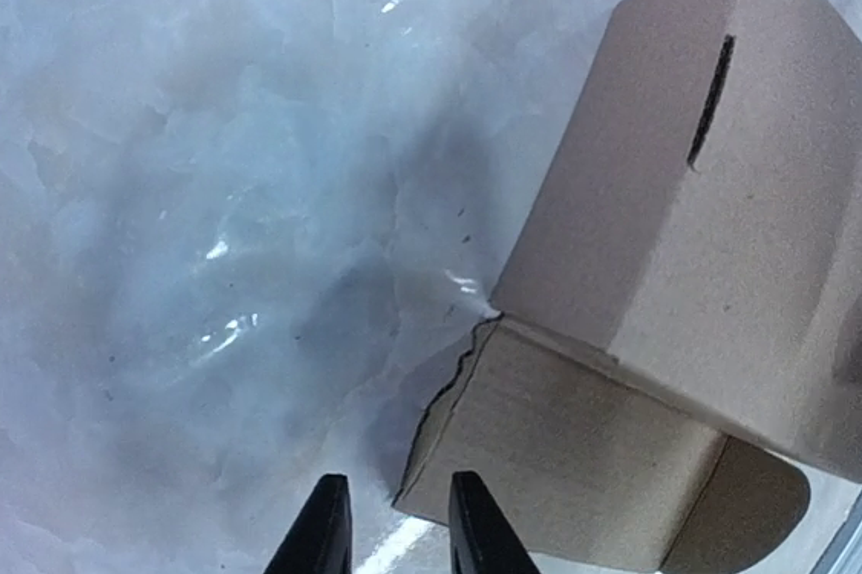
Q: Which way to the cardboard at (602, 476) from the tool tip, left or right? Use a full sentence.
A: The side of the gripper that the cardboard at (602, 476) is on is the right.
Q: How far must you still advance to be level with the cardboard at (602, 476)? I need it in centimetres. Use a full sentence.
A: Moving straight along its axis, the tool tip reaches the level of the cardboard at (602, 476) after 3.4 cm.
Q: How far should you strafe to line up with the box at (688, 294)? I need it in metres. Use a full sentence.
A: The lateral move that lines the hand up with the box at (688, 294) is 0.050 m to the right.
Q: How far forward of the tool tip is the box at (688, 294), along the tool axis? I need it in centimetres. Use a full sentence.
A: The axial distance from the jaws to the box at (688, 294) is 0.7 cm.
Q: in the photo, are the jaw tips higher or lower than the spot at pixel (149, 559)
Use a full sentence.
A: In the photo, the jaw tips appear higher than the spot at pixel (149, 559).
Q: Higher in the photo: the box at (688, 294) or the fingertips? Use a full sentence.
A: The box at (688, 294) is higher in the photo.
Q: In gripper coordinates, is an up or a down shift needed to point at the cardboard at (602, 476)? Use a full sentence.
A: In the tool frame, pointing straight at the cardboard at (602, 476) requires the gripper to move down.
